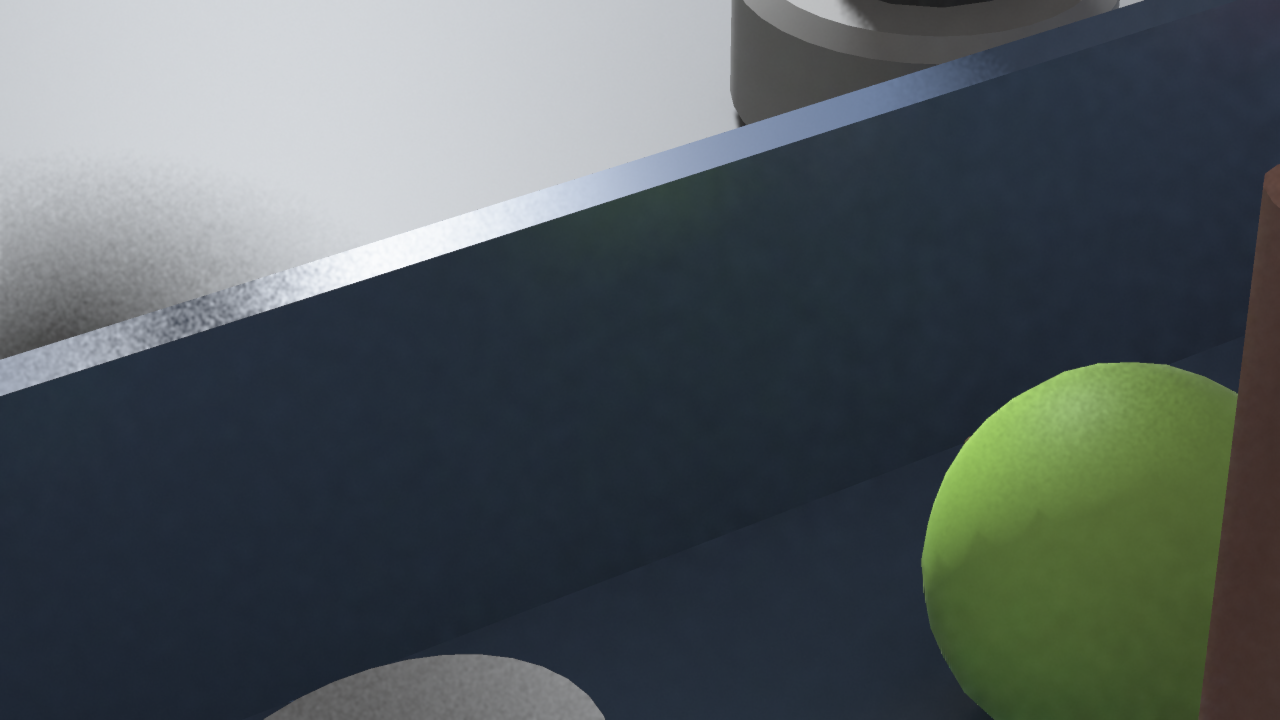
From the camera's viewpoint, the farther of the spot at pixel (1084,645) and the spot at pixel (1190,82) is the spot at pixel (1190,82).
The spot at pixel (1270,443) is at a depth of 0.337 m.
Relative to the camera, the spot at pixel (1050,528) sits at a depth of 0.447 m.
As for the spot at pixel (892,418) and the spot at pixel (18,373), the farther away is the spot at pixel (892,418).
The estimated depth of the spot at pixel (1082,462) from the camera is 0.449 m.
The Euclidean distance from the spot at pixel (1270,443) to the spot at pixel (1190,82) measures 0.214 m.
